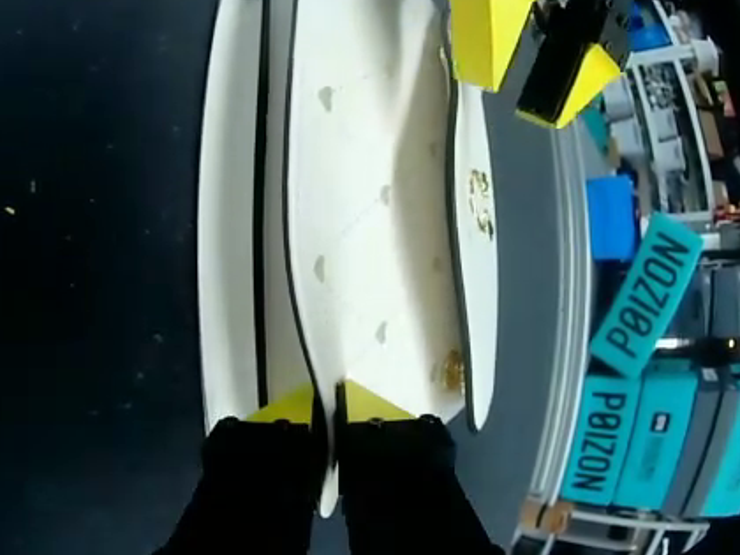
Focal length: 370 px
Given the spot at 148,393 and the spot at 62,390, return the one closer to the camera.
The spot at 62,390.
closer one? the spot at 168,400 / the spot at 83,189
The spot at 83,189.
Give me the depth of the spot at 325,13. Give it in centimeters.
Roughly 9.9 centimeters.
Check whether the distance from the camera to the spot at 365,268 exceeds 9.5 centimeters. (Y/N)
Y.
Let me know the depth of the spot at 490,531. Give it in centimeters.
Roughly 35.6 centimeters.
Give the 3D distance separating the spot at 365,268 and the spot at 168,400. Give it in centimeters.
Roughly 8.2 centimeters.
